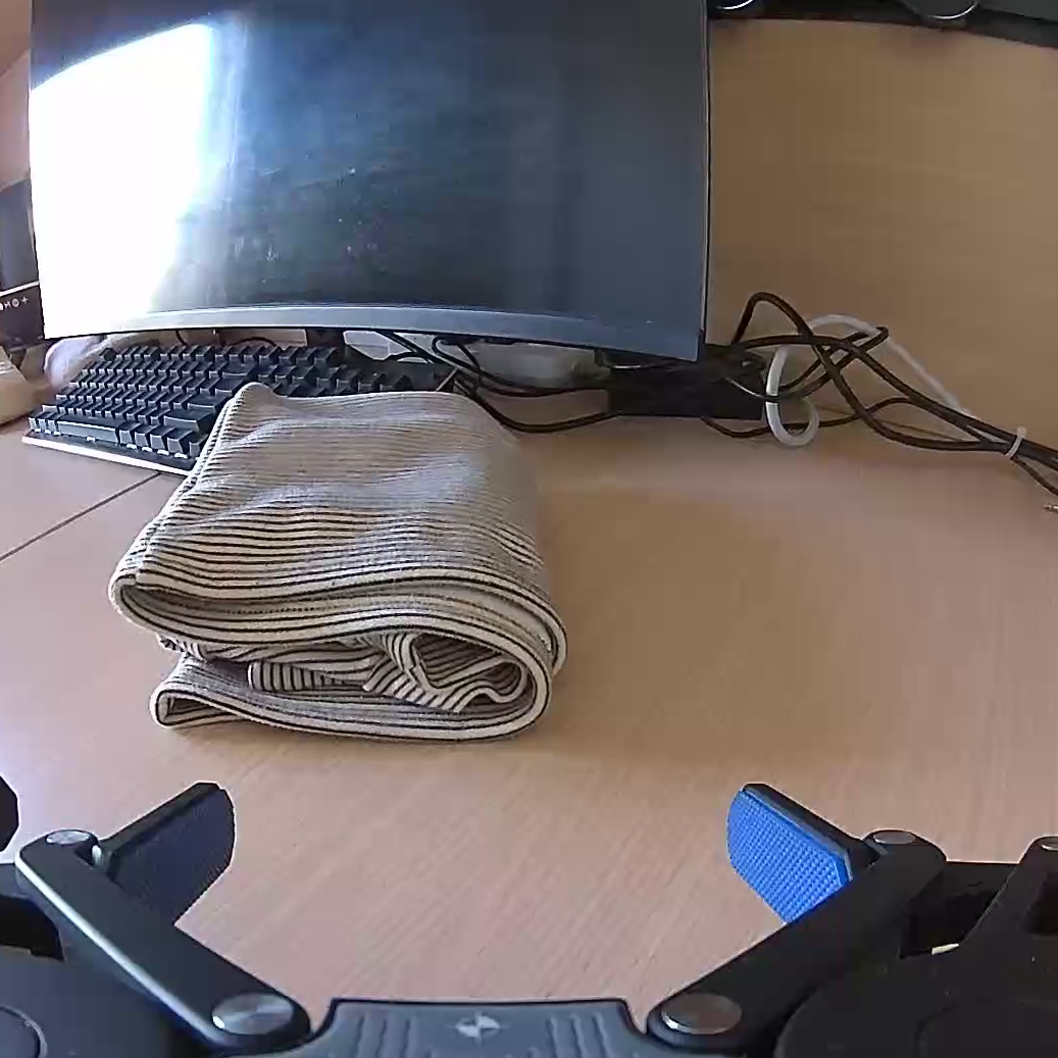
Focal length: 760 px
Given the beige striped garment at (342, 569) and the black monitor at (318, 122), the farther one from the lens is the black monitor.
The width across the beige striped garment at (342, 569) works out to 154 mm.
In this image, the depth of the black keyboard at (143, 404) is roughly 546 mm.
